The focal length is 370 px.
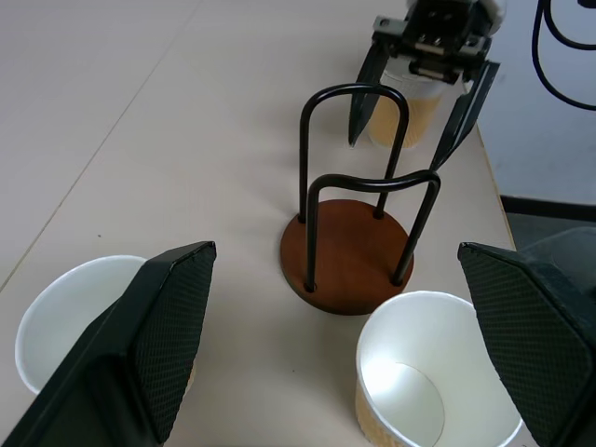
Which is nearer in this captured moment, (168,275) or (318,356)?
(168,275)

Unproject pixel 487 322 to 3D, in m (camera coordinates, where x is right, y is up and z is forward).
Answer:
(0.046, -0.024, 0.089)

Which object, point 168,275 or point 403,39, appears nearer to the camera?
point 168,275

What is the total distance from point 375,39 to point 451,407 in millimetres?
250

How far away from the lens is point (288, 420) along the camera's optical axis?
0.732 ft

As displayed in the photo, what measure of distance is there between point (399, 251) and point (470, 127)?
108 mm

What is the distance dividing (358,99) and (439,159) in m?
0.070

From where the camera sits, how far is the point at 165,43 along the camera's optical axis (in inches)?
19.54

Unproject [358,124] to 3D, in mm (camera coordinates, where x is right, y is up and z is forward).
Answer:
(44, 73, 263)

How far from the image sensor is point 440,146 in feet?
0.783

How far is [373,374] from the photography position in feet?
0.784

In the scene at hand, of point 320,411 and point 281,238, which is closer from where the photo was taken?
point 320,411

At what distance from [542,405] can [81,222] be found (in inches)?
13.30

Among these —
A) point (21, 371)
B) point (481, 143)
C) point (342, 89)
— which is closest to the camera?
point (21, 371)

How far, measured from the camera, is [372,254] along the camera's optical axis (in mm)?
290

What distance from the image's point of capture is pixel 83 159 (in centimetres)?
35.5

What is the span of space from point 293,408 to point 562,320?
197 millimetres

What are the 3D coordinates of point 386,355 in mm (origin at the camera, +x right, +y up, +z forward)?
(56, -82, 231)

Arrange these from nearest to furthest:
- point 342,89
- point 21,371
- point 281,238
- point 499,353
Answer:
point 499,353 → point 21,371 → point 342,89 → point 281,238

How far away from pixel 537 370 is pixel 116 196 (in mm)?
337

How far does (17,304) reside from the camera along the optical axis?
267mm

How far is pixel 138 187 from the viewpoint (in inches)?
13.18

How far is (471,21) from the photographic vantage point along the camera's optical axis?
8.76 inches
